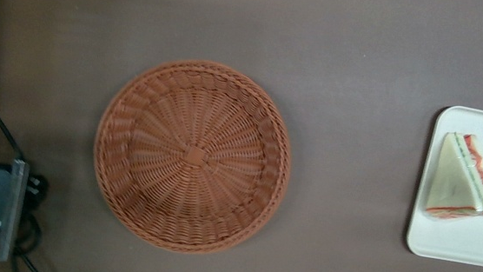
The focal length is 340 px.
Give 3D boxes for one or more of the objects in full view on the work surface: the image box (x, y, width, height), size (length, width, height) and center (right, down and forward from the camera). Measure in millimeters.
brown wicker basket: [95, 61, 195, 192], [284, 281, 54], [-72, 33, 531] mm

